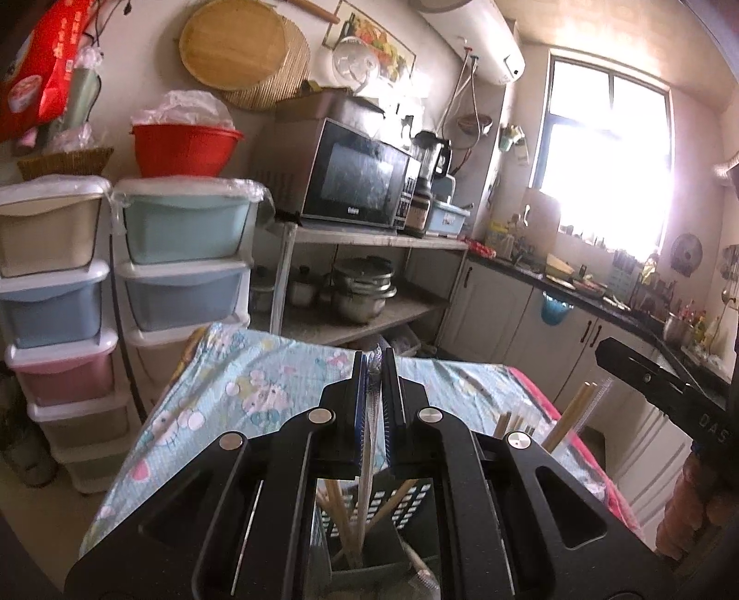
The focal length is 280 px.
Judge whether the spot at pixel (x=323, y=104) lies more than 50 inches away from the camera. True or false?
false
is there a cluttered counter here
True or false?
true
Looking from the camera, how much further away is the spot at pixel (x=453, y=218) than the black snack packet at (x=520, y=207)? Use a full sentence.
The camera can't see the black snack packet from here.
Can you tell how far the red bowl is from the camera? Tell me briefly.
It's about 16.5 inches away.
Locate the dark perforated utensil holder with one point.
(x=407, y=508)
Work out which of the spot at pixel (x=397, y=315) and the spot at pixel (x=329, y=423) is closer to the camera. Tell me briefly.
Pretty sure it's the spot at pixel (x=329, y=423).
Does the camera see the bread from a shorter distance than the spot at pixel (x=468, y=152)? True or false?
I can't see the bread here.
